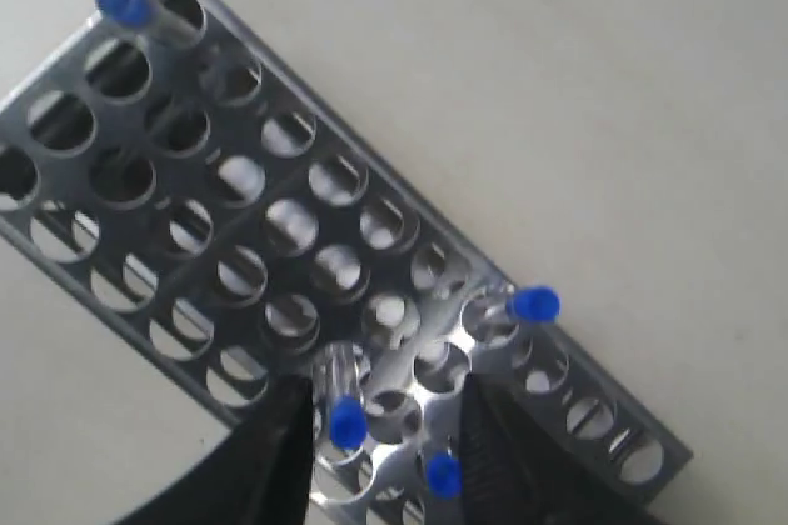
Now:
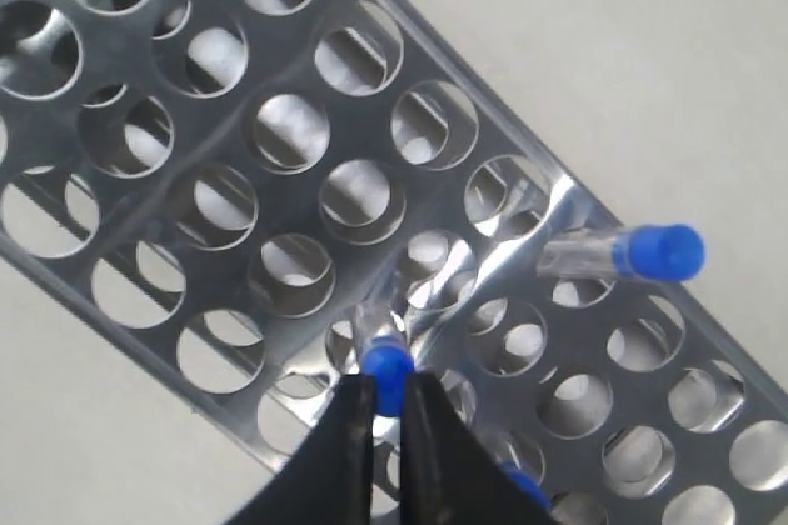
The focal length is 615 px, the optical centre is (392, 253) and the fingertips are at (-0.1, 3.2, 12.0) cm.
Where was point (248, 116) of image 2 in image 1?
[259, 216]
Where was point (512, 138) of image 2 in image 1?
[442, 233]
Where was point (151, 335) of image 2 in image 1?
[189, 365]
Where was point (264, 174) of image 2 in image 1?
[271, 255]
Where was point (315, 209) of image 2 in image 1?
[307, 279]
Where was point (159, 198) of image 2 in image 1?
[199, 271]
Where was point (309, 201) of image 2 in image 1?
[302, 274]
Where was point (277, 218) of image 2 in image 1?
[280, 284]
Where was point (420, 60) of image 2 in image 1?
[380, 183]
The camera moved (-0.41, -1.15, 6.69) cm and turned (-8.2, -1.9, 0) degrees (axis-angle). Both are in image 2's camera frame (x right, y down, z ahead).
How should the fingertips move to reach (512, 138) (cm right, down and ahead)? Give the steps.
Match in image 1: (442, 233)
Lens distortion: small
With the camera's turn undone = (442, 233) rotated by (8.2, 1.9, 0) degrees = (464, 144)
Shift in x = 464 - 512 = -48 px
Pixels from centre = 464 - 392 = 72 px
Depth = (focal length * move right - pixels from centre * move ahead) / shift = (615 * (-0.41) - 72 * 6.69) / (-48) = (-252.15 - 481.68) / (-48) = -733.83 / (-48) = 15.3 cm
Right of the camera = (x - centre x) * depth / focal length = (512 - 392) * 15.3 / 615 = 3.0 cm
Down from the camera = (y - centre y) * depth / focal length = (138 - 253) * 15.3 / 615 = -2.9 cm
From the fingertips = (right, down, depth) - fingertips = (3.0, -2.9, 15.3) - (-0.1, 3.2, 12.0) = (3.1, -6.1, 3.3) cm
Between the fingers? no
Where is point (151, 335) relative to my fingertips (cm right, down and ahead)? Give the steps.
Match in image 1: (189, 365)
Lens distortion: small
With the camera's turn undone = (189, 365) rotated by (8.2, 1.9, 0) degrees = (214, 275)
Shift in x = 214 - 151 = 63 px
Pixels from centre = 214 - 392 = -178 px
Depth = (focal length * move right - pixels from centre * move ahead) / shift = (615 * (-0.41) - (-178) * 6.69) / 63 = (-252.15 - (-1190.82)) / 63 = 938.67 / 63 = 14.9 cm
Right of the camera = (x - centre x) * depth / focal length = (151 - 392) * 14.9 / 615 = -5.8 cm
Down from the camera = (y - centre y) * depth / focal length = (335 - 253) * 14.9 / 615 = 2.0 cm
From the fingertips = (right, down, depth) - fingertips = (-5.8, 2.0, 14.9) - (-0.1, 3.2, 12.0) = (-5.7, -1.2, 2.9) cm
Between the fingers? no
